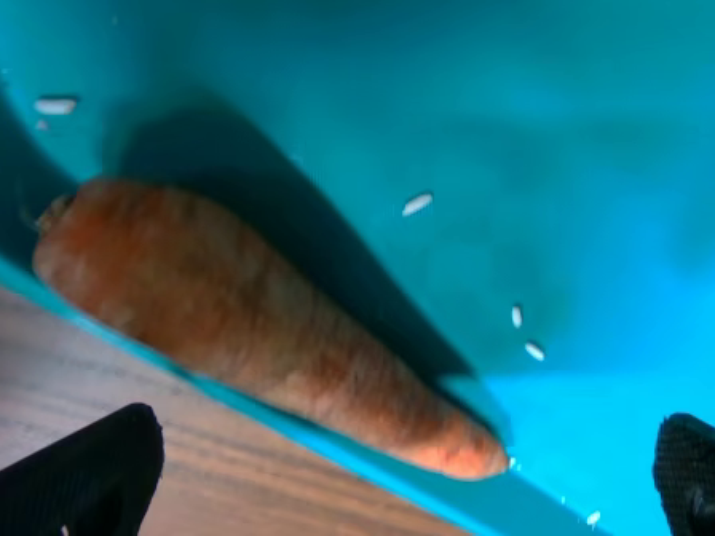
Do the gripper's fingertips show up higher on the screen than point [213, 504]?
Yes.
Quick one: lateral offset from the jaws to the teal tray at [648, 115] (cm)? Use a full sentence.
The left/right gap between the gripper fingers and the teal tray at [648, 115] measures 4 centimetres right.
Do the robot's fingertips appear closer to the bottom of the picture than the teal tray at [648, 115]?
Yes.
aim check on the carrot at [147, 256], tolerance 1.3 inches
No.
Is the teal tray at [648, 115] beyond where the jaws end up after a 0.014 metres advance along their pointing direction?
Yes.
